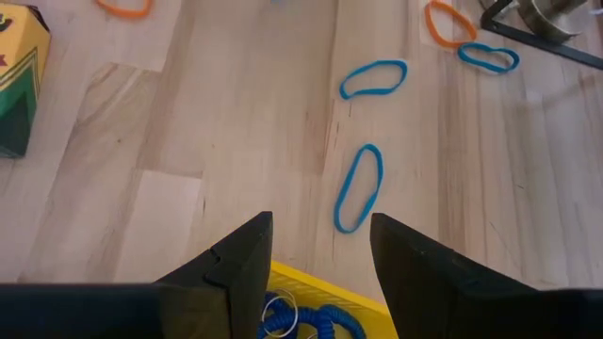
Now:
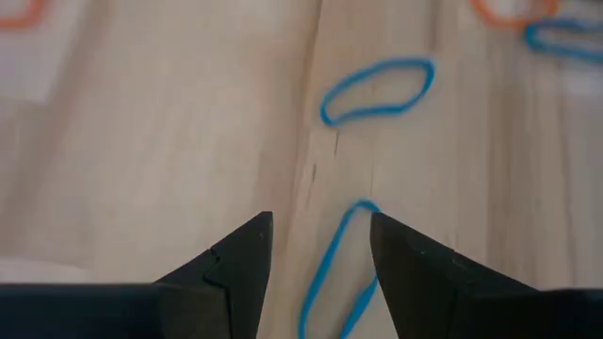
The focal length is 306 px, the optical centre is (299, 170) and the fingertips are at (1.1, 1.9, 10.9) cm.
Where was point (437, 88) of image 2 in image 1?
[409, 81]
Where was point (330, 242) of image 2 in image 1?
[350, 168]
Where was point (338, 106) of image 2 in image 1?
[351, 87]
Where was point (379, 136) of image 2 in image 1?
[375, 107]
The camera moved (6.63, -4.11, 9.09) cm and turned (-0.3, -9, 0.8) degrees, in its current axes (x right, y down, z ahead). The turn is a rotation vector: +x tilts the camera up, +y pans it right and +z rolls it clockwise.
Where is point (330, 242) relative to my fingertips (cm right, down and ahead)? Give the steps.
Same point in image 1: (350, 168)
Lens distortion: small
With the camera's turn undone = (350, 168) rotated by (0.3, 9, -0.8) degrees = (401, 165)
Parallax in y = 165 - 242 = -77 px
Pixels from centre = 165 - 170 = -5 px
Depth = (focal length × move down - pixels from centre × move ahead) / parallax = (306 × (-4.11) - (-5) × 9.09) / (-77) = (-1257.66 - (-45.45)) / (-77) = -1212.21 / (-77) = 15.7 cm
Right of the camera = (x - centre x) × depth / focal length = (330 - 299) × 15.7 / 306 = 1.6 cm
Down from the camera = (y - centre y) × depth / focal length = (242 - 170) × 15.7 / 306 = 3.7 cm
From the fingertips = (right, down, depth) - fingertips = (1.6, 3.7, 15.7) - (1.1, 1.9, 10.9) = (0.5, 1.8, 4.8) cm
If I closed now, would that point be between the fingertips? no
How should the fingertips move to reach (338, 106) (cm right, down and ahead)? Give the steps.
Same point in image 1: (351, 87)
Lens distortion: small
With the camera's turn undone = (351, 87) rotated by (0.3, 9, -0.8) degrees = (401, 81)
Parallax in x = 401 - 338 = 63 px
Pixels from centre = 401 - 299 = 102 px
Depth = (focal length × move right - pixels from centre × move ahead) / parallax = (306 × 6.63 - 102 × 9.09) / 63 = (2028.78 - 927.18) / 63 = 1101.6 / 63 = 17.5 cm
Right of the camera = (x - centre x) × depth / focal length = (338 - 299) × 17.5 / 306 = 2.2 cm
Down from the camera = (y - centre y) × depth / focal length = (106 - 170) × 17.5 / 306 = -3.7 cm
From the fingertips = (right, down, depth) - fingertips = (2.2, -3.7, 17.5) - (1.1, 1.9, 10.9) = (1.1, -5.6, 6.6) cm
If I closed now, would that point be between the fingertips? no
